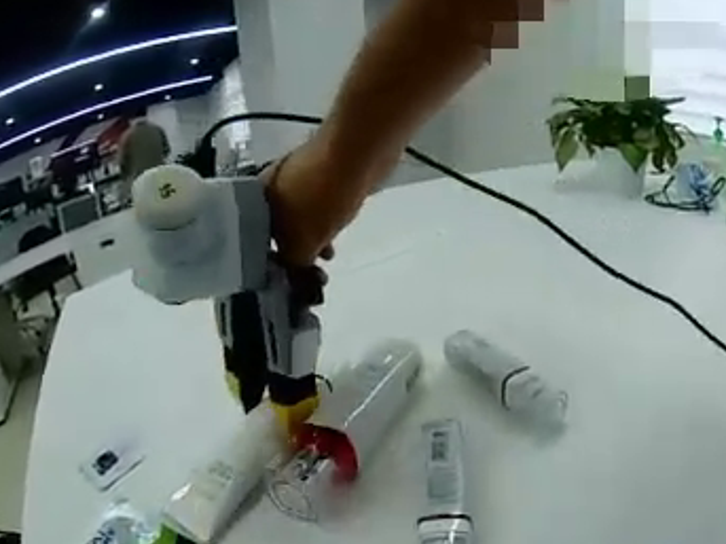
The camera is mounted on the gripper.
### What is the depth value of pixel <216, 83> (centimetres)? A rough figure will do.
Roughly 563 centimetres from the viewpoint.

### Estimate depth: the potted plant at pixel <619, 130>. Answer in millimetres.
954 millimetres from the camera.

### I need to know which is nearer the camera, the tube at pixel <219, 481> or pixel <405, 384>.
The tube at pixel <219, 481> is nearer.

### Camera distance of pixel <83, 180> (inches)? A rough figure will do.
Estimated at 165 inches.

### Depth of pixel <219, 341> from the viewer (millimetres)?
About 498 millimetres.

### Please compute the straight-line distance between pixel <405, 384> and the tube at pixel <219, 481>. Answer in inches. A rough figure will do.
I'd say 6 inches.

